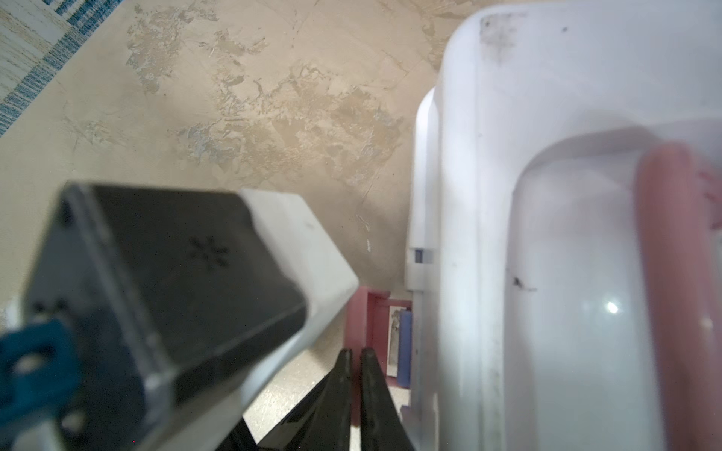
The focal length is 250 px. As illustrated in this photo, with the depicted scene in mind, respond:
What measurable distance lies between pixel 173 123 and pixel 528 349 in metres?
0.352

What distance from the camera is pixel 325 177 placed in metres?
0.233

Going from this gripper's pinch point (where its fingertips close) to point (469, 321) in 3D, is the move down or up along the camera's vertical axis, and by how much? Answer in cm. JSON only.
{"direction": "up", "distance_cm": 2.4}

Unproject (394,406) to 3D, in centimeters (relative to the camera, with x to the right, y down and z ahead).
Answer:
(1.0, 4.6, 6.8)

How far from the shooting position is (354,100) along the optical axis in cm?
24.7

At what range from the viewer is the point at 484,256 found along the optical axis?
0.074 meters

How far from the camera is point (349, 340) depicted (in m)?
0.106

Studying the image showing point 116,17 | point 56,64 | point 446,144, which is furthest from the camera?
point 56,64

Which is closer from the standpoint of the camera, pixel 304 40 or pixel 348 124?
pixel 348 124

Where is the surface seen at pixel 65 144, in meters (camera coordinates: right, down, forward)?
(-0.341, -0.086, 0.297)

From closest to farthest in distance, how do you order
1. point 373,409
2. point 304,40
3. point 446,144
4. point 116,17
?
point 373,409 < point 446,144 < point 304,40 < point 116,17

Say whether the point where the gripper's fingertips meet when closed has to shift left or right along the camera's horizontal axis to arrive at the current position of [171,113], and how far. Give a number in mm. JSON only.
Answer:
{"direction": "left", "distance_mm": 205}

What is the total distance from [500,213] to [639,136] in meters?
0.047

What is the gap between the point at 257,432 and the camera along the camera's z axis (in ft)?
0.634

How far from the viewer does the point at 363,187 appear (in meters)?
0.225

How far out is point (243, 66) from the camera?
28.0cm

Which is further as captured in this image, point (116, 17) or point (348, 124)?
point (116, 17)

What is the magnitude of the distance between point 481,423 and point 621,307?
0.166 feet

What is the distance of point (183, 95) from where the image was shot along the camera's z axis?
0.936ft

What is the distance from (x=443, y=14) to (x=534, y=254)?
268 mm

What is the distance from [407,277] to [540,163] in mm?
71

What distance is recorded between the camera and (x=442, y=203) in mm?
85

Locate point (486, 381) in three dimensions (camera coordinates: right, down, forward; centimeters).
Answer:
(3.4, 3.9, 6.7)

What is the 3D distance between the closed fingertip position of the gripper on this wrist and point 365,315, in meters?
0.020

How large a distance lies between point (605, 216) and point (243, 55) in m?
0.338

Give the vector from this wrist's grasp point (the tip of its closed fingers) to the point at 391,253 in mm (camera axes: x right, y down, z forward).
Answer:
(29, -27, 113)

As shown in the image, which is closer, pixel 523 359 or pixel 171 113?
pixel 523 359
